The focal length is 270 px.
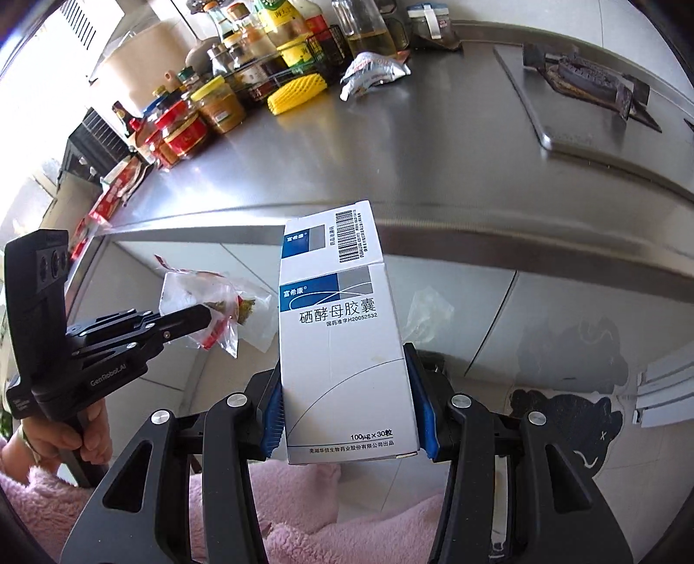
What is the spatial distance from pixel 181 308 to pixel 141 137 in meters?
0.568

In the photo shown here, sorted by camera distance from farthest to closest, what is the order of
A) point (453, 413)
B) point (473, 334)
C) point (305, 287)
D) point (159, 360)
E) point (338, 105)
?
point (159, 360) → point (473, 334) → point (338, 105) → point (305, 287) → point (453, 413)

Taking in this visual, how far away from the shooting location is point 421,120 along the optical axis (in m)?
0.220

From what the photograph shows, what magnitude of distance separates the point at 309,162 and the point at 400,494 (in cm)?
95.8

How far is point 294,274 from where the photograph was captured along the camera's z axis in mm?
108

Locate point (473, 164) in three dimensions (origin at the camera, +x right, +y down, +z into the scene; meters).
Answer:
(0.097, -0.092, 0.172)

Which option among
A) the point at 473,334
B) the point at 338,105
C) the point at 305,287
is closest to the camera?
the point at 305,287

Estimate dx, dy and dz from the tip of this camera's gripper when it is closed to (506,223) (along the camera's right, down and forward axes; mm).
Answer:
(98, -74, 12)

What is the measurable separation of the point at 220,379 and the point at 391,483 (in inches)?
35.52

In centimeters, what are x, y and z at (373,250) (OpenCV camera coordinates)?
(1.1, -1.4, 10.5)

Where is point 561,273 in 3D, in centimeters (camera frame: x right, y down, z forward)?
(14.6, -0.8, 13.9)

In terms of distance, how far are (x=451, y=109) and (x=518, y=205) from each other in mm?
148

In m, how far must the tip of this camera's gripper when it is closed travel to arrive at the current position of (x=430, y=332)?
0.334

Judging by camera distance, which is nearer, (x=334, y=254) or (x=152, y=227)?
(x=334, y=254)

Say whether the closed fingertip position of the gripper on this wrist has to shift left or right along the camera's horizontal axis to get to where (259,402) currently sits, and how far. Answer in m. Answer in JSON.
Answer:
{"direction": "left", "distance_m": 0.029}

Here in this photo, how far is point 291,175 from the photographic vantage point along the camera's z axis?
239mm

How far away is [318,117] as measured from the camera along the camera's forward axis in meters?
0.294

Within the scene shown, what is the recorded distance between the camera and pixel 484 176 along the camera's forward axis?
16.3cm

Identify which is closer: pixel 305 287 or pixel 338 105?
pixel 305 287

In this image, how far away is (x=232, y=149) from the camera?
344 millimetres

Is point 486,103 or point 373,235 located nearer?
point 373,235

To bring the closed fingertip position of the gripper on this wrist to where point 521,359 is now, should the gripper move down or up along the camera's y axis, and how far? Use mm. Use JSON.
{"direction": "down", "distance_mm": 111}

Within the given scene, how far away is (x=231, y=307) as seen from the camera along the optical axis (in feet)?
0.613

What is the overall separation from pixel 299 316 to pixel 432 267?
18.3 cm

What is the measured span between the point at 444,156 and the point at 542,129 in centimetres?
10.1

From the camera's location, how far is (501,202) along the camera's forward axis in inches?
5.86

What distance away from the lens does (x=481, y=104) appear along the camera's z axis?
0.690 ft
